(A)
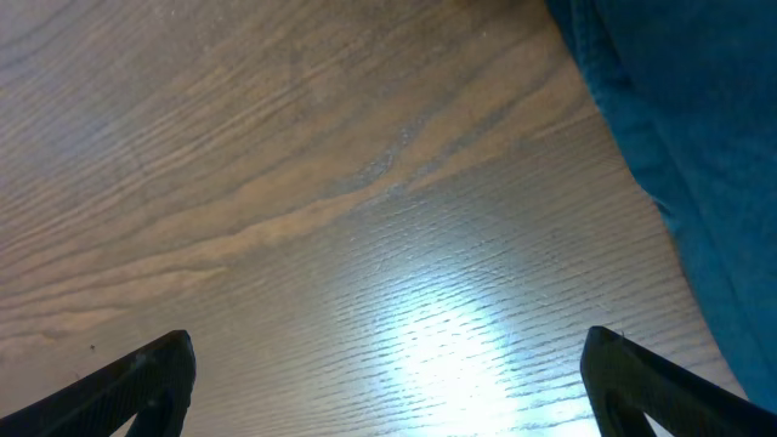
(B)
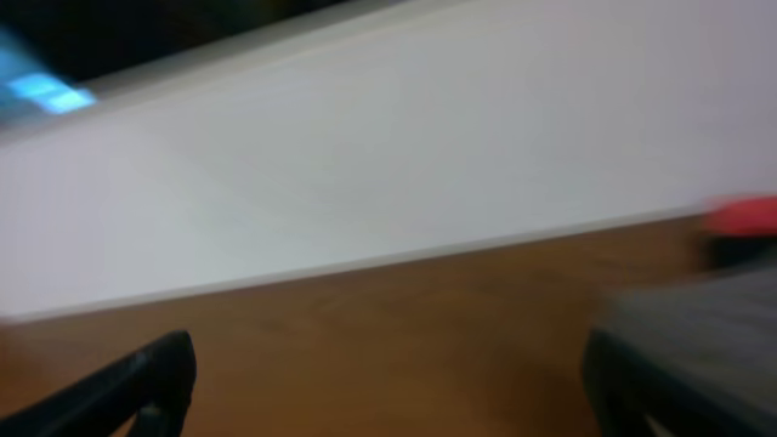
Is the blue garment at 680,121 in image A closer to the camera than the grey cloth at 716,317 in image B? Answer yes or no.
Yes.
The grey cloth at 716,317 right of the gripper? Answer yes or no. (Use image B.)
Yes.
